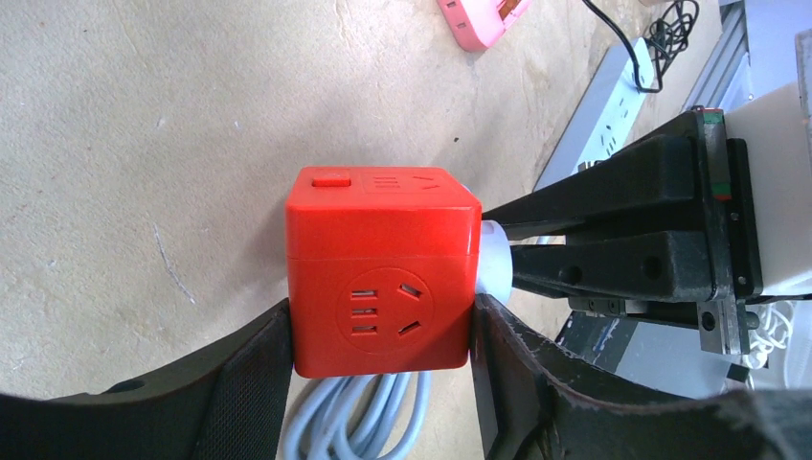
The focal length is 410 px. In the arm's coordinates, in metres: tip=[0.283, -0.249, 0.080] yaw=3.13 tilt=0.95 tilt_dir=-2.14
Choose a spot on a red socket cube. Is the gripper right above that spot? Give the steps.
Red socket cube: pixel (383, 273)
Spot straight below the gripper: (390, 301)
Offset right in the picture: about -0.016 m
Offset up in the picture: about 0.015 m
Picture right, in the arm's axes = (cos(yaw), sin(yaw)) = (cos(3.13), sin(3.13)) = (-1.000, 0.012)
Picture up, in the arm's axes = (-sin(yaw), cos(yaw)) = (-0.012, -1.000)
Move = offset right * picture right + offset up * picture up = -0.016 * (-1.000, 0.012) + 0.015 * (-0.012, -1.000) = (0.016, -0.015) m
Goal = tip + move = (0.283, -0.249) + (0.016, -0.015) = (0.299, -0.264) m
Length of the move = sqrt(0.016^2 + (-0.015)^2) = 0.022 m
Lined up (within 0.02 m)? 0.022 >= 0.02, so no
